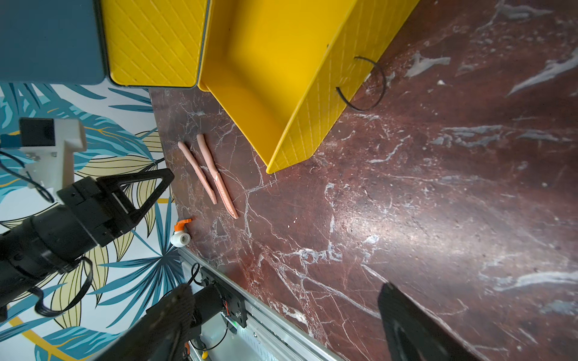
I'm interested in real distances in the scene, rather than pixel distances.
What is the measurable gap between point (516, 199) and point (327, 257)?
0.553ft

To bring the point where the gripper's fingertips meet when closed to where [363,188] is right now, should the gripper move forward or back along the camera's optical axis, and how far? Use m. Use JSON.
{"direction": "forward", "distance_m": 0.098}

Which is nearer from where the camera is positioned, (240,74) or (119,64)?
(119,64)

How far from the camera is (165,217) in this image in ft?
2.269

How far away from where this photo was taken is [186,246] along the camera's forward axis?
64.8cm

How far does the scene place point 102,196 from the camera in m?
0.222

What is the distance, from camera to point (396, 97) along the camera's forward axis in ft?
0.521

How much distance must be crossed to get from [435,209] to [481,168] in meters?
0.039

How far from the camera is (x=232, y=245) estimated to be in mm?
416

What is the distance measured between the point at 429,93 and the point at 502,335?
170 millimetres

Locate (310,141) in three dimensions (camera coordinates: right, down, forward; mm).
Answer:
(26, -32, 194)

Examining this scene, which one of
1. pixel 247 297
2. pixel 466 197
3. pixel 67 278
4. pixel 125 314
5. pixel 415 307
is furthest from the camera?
pixel 125 314

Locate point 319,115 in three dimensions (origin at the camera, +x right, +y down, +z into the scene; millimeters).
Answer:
(29, -47, 166)

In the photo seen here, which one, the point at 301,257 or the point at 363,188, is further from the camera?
the point at 301,257

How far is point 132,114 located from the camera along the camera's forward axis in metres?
0.621

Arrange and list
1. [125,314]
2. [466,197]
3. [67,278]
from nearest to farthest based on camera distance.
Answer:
[466,197] → [67,278] → [125,314]

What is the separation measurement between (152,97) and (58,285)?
516 mm

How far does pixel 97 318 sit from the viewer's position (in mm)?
578

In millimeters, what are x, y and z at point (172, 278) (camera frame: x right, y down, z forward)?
(-392, 334, 717)

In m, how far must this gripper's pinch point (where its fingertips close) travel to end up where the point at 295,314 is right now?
0.266

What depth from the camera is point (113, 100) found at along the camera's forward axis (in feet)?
1.931

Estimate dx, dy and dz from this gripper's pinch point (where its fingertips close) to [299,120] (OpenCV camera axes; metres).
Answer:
(0.011, -0.090, 0.056)

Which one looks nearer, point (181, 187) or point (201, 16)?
point (201, 16)

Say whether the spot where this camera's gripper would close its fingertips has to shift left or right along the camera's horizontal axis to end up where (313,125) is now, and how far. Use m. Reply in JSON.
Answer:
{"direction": "right", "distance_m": 0.025}

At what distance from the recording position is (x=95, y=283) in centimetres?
57.1

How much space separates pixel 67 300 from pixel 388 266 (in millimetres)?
783

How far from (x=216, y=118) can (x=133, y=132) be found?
1.452ft
